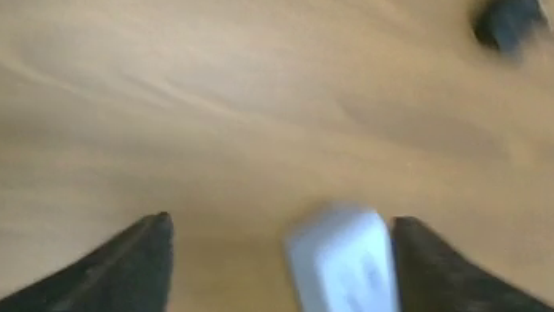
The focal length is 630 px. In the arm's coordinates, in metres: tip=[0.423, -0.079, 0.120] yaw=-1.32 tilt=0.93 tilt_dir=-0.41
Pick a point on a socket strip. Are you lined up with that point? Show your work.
Socket strip: pixel (341, 287)
Going straight down, the gripper lands at: (106, 157)
Error right in the image ≈ 0.101 m
Error up in the image ≈ -0.073 m
Image right, in the arm's axes = (cos(yaw), sin(yaw)) = (cos(-1.32), sin(-1.32)) = (0.248, -0.969)
Image up, in the arm's axes = (-sin(yaw), cos(yaw)) = (0.969, 0.248)
Move = error right × image right + error up × image up = 0.101 × (0.248, -0.969) + (-0.073) × (0.969, 0.248) = (-0.046, -0.116) m
New position = tip + move = (0.423, -0.079) + (-0.046, -0.116) = (0.377, -0.195) m
Length of the move = √((-0.046)² + (-0.116)²) = 0.125 m
Lined up (within 0.02 m)? 0.125 ≥ 0.02, so no
